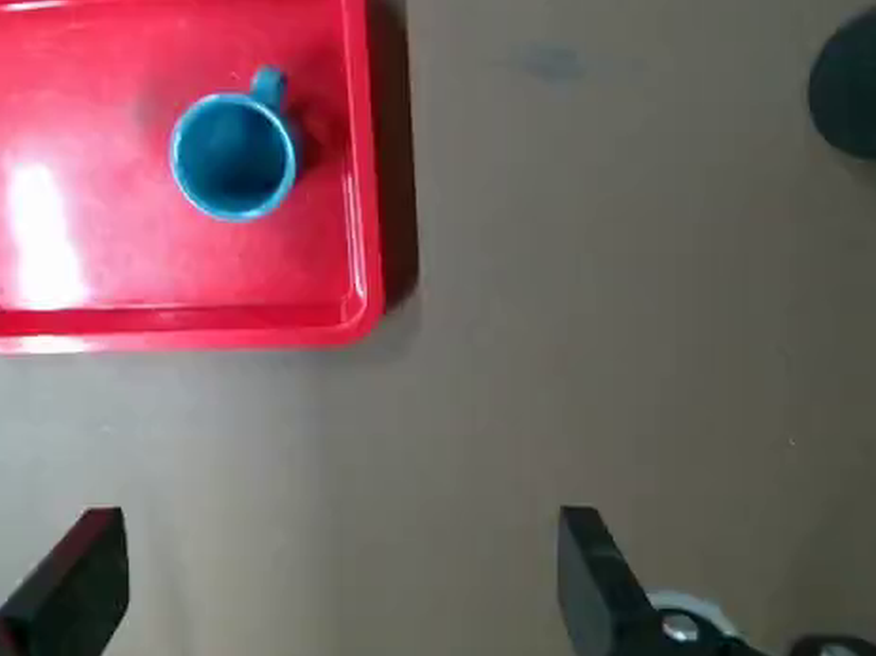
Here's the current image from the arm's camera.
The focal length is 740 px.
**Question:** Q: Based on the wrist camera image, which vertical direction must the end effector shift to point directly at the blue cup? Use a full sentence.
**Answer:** In image space, the end effector points at the blue cup after moving up.

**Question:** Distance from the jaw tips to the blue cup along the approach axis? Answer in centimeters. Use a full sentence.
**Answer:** Along the tool axis, the blue cup sits beyond the tool tip by 35 centimetres.

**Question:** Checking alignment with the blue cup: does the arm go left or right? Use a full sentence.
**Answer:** Compared with the jaws, the blue cup is off to the left.

